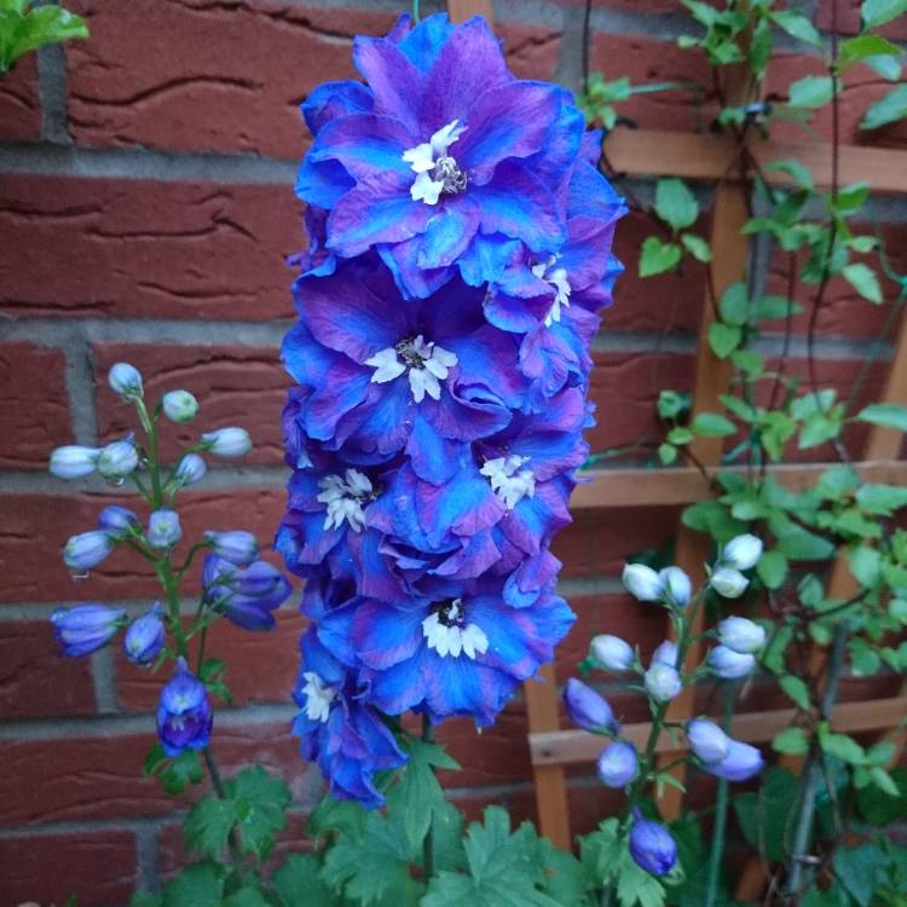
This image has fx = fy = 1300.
Of the blue delphinium flower at pixel [184, 712] and the purple flower at pixel [439, 152], nearest the camera position is the purple flower.
Lengthwise, the blue flower cluster comes in at around 19 cm.
As the crow flies, the blue delphinium flower at pixel [184, 712] to the blue flower cluster at pixel [434, 383] is 14 cm.
The distance between the lens and the blue flower cluster is 32 cm.
The real-world width of the white flower center at pixel [415, 364] is close to 2 cm.
The real-world width of the blue flower cluster is close to 7 cm.
Measured across, the purple flower at pixel [439, 152] comes to 7 cm.
